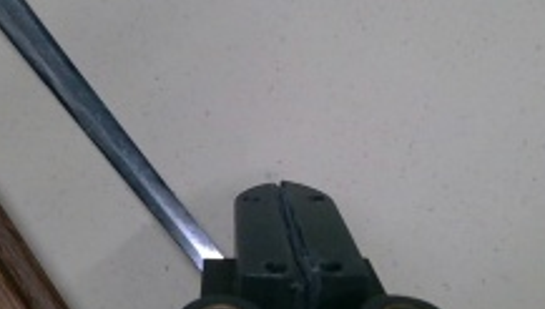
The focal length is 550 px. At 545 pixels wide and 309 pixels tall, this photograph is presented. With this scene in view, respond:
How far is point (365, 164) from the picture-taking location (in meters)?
0.126

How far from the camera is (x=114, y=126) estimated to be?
0.125 meters

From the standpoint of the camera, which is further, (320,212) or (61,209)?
(61,209)

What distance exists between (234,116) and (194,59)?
0.019 meters

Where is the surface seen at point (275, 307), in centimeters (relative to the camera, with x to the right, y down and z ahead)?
(0.0, 2.2, 7.7)

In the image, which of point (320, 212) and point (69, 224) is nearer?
point (320, 212)

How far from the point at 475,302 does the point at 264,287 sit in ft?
0.193

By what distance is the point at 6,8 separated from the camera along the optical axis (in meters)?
0.136

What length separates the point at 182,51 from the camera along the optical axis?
0.443 ft

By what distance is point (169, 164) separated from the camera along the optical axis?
0.122 meters

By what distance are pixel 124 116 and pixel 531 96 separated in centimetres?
9.6

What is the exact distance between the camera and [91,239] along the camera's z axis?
11.4cm

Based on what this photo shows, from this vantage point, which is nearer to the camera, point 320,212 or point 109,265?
point 320,212

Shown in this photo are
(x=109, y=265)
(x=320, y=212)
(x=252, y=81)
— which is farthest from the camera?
(x=252, y=81)

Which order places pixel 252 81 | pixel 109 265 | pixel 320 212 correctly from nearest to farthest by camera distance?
1. pixel 320 212
2. pixel 109 265
3. pixel 252 81

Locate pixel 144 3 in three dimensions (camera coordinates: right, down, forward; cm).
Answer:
(-3.3, -3.8, 14.0)

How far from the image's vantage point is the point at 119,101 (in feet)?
0.420

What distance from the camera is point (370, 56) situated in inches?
5.41

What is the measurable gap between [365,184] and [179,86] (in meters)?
0.049

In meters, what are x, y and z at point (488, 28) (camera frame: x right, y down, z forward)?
(0.053, -0.031, 0.143)

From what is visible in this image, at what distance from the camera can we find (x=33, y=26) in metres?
0.134

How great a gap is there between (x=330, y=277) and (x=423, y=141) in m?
0.063

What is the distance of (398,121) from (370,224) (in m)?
0.026
